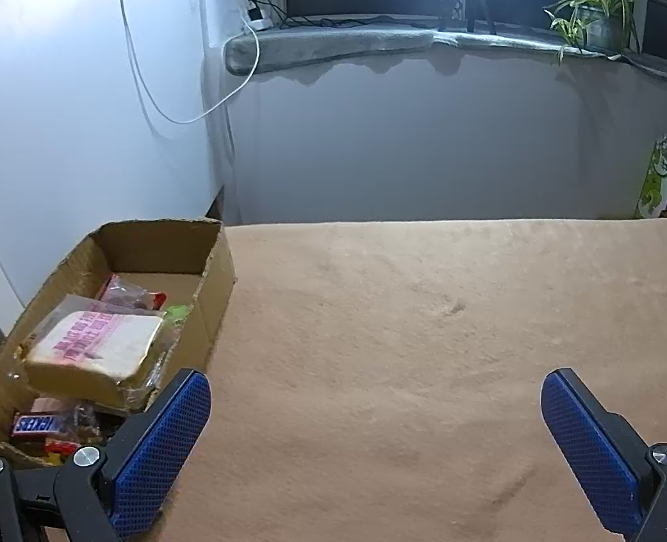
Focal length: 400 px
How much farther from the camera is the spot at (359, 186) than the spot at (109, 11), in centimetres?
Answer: Approx. 50.9 cm.
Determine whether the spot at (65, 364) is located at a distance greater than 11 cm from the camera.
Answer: Yes.
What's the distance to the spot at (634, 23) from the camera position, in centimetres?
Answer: Approx. 106.8 cm.
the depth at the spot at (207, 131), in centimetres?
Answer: Approx. 76.6 cm.
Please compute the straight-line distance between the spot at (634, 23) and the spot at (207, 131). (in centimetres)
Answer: Approx. 174.7 cm.
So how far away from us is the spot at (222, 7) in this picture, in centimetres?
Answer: Approx. 72.8 cm.
